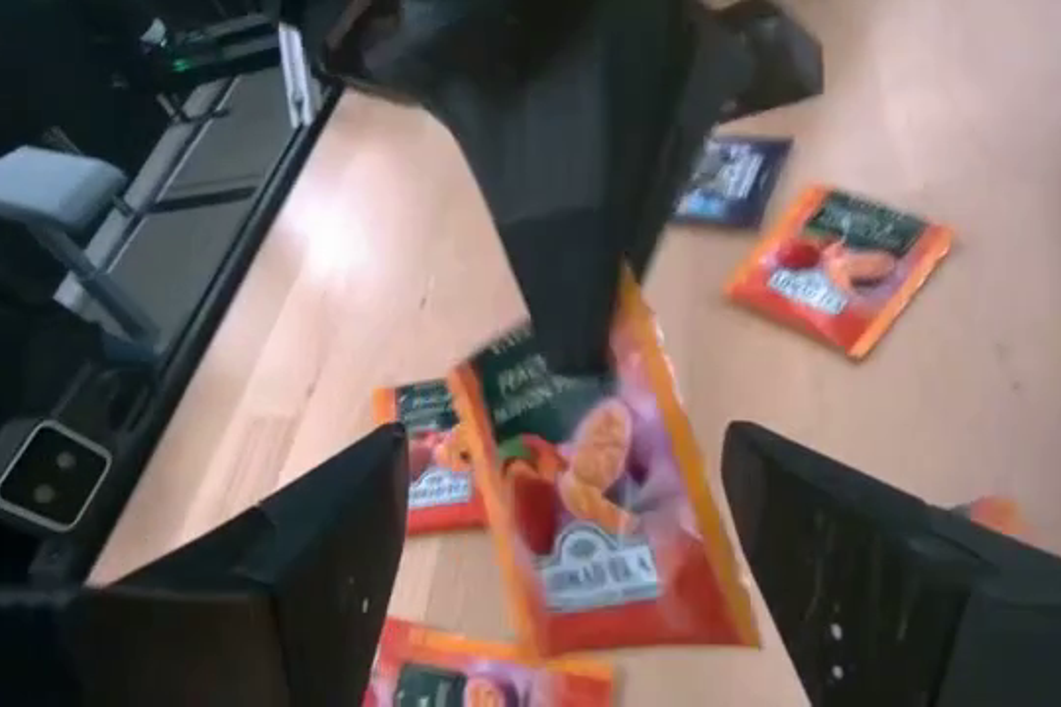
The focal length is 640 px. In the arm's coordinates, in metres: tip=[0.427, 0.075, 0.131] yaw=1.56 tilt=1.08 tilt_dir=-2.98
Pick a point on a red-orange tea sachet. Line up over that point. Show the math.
Red-orange tea sachet: at (608, 489)
Going straight down, the gripper lands at: (594, 537)
Offset right in the image ~ 0.005 m
Offset up in the image ~ 0.007 m
Image right, in the arm's axes = (cos(yaw), sin(yaw)) = (cos(1.56), sin(1.56)) = (0.011, 1.000)
Image up, in the arm's axes = (-sin(yaw), cos(yaw)) = (-1.000, 0.011)
Move = offset right * image right + offset up * image up = 0.005 * (0.011, 1.000) + 0.007 * (-1.000, 0.011) = (-0.007, 0.005) m
Target = tip + move = (0.427, 0.075) + (-0.007, 0.005) = (0.420, 0.080) m
Length of the move = sqrt((-0.007)**2 + 0.005**2) = 0.009 m
Already lined up (within 0.02 m)? 0.009 < 0.02, so yes
